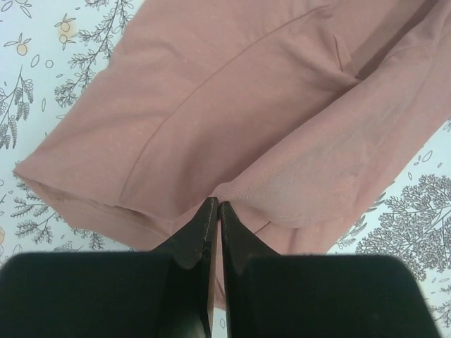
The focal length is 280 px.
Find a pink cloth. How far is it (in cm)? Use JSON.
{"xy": [285, 109], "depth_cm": 22.0}
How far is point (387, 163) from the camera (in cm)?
22.8
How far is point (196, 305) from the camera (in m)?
0.057
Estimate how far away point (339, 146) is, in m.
0.204
